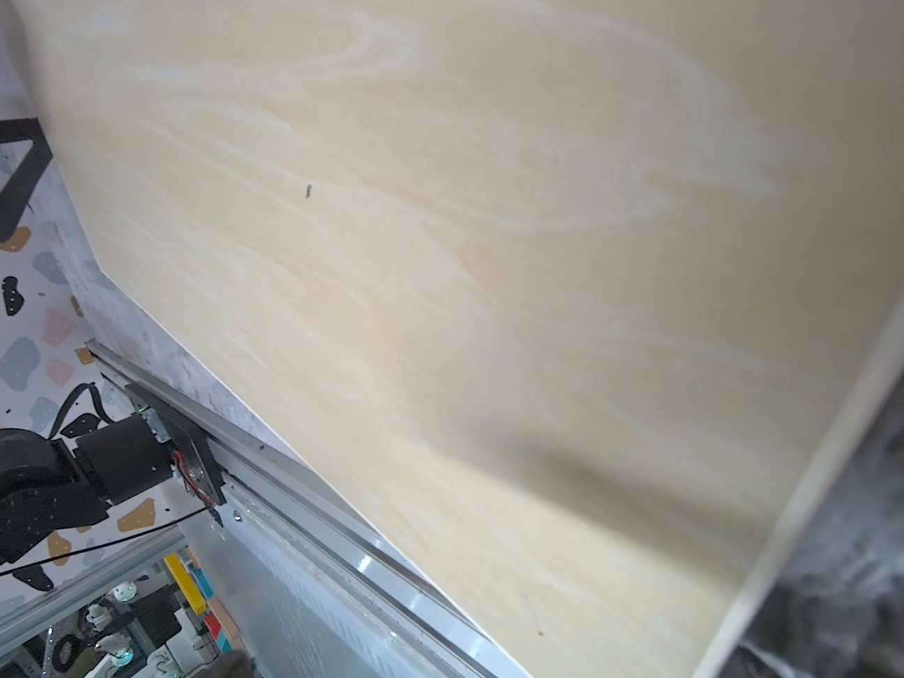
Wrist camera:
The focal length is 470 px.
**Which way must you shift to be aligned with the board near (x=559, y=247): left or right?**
right

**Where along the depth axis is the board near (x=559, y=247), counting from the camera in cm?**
8.3 cm

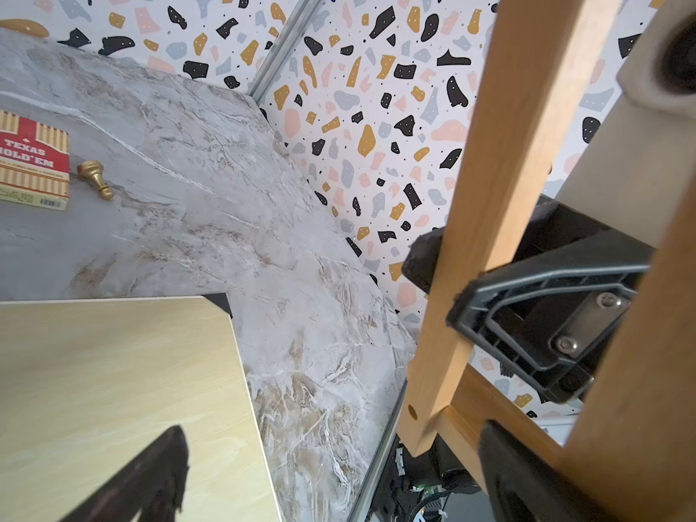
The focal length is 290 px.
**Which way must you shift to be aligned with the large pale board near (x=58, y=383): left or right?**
left

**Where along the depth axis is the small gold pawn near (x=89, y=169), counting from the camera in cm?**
32.9 cm

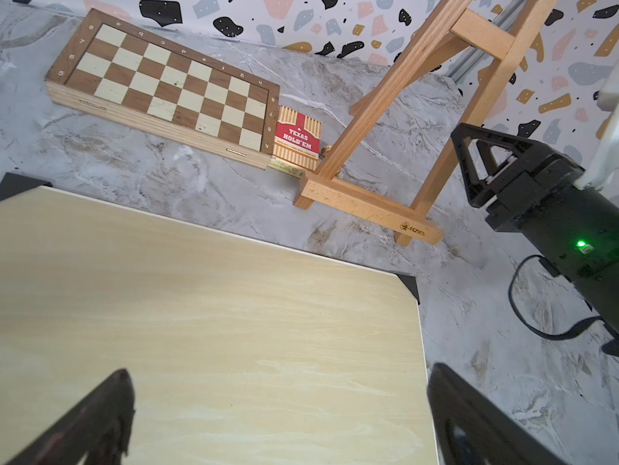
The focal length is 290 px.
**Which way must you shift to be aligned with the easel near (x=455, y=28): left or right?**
right

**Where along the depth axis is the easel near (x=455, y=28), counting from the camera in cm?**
25.9 cm

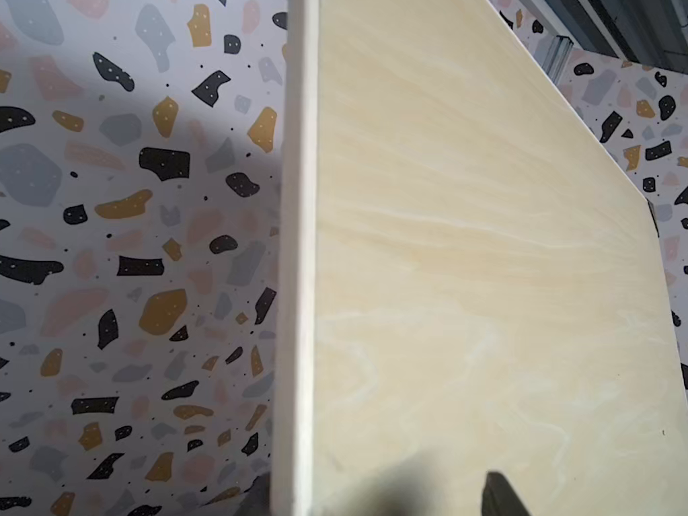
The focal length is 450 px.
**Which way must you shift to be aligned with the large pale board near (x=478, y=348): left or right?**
right

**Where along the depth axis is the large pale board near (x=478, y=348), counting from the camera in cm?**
13.5 cm

